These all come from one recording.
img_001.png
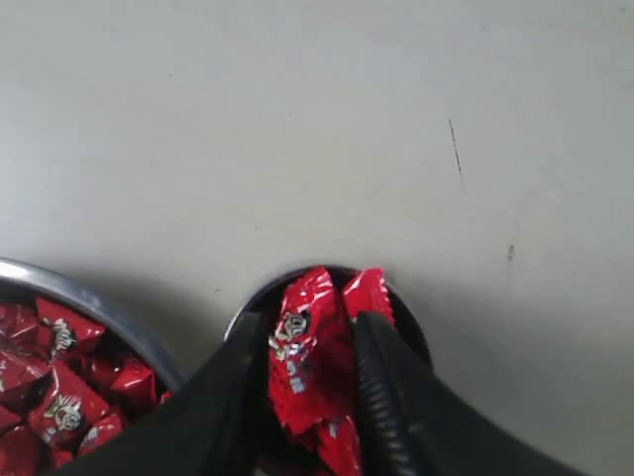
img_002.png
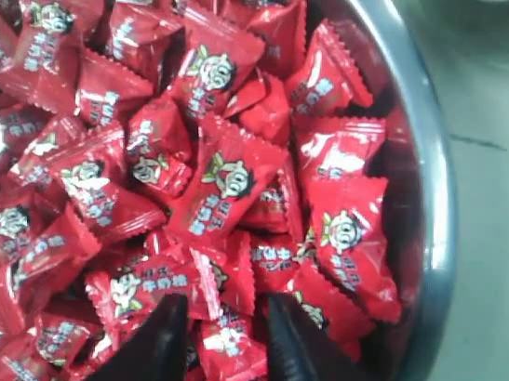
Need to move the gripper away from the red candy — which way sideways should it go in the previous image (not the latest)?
right
